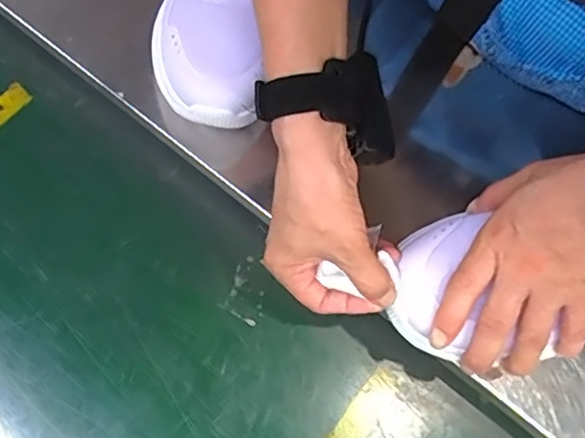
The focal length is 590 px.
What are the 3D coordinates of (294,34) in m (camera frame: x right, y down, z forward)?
(0.000, -0.102, 0.322)

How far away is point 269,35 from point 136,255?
18.9 centimetres

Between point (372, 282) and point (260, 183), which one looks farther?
point (260, 183)

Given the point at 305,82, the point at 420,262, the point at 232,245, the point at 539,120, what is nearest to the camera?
the point at 305,82

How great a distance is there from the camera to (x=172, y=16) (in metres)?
0.41

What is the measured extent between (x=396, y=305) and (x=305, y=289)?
0.06 m

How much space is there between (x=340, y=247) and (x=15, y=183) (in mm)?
250

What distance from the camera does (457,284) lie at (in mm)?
358

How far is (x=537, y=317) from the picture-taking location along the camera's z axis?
0.35 metres

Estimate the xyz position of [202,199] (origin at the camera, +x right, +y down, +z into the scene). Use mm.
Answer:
(-70, -16, 445)

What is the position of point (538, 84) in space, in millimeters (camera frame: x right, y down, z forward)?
(173, -97, 443)

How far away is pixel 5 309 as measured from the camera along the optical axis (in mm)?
389

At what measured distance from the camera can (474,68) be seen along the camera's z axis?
1.632 ft

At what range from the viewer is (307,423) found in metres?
0.40

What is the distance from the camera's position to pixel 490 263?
1.155 feet

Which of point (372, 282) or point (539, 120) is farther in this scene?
point (539, 120)

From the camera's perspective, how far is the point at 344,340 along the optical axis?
1.378 ft

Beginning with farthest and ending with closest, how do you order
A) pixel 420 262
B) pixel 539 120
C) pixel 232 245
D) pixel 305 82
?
pixel 539 120
pixel 232 245
pixel 420 262
pixel 305 82

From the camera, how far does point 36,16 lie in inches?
17.38

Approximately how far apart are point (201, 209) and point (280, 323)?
0.339 ft

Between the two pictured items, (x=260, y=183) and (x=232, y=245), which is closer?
(x=232, y=245)

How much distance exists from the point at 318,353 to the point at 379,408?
0.174 feet

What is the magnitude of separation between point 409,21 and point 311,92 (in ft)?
0.73
